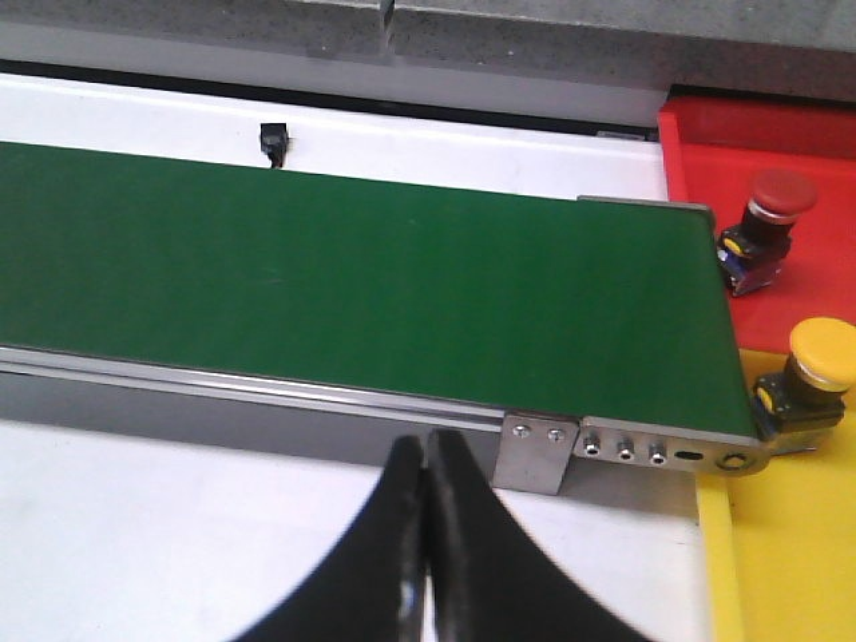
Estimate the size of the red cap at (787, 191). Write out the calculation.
Real size ≈ 3.5 cm
Endpoints: (752, 191), (816, 191)
Size in the image = 816 − 752 = 64 px
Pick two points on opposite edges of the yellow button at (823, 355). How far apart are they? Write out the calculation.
Real size ≈ 3.5 cm
Endpoints: (823, 317), (823, 388)
Size in the image = 388 − 317 = 71 px
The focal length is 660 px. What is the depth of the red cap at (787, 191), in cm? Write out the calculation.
Depth = focal length × real size / size in the image = 660 × 3.5 / 64 = 36.1 cm
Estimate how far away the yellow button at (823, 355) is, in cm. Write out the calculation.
Depth = focal length × real size / size in the image = 660 × 3.5 / 71 = 32.5 cm
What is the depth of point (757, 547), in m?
0.319
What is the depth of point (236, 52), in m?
0.549
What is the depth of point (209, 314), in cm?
32.3
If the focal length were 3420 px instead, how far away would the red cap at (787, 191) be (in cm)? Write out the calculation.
Depth = focal length × real size / size in the image = 3420 × 3.5 / 64 = 187.0 cm
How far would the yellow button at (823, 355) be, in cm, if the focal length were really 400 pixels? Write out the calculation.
Depth = focal length × real size / size in the image = 400 × 3.5 / 71 = 19.7 cm
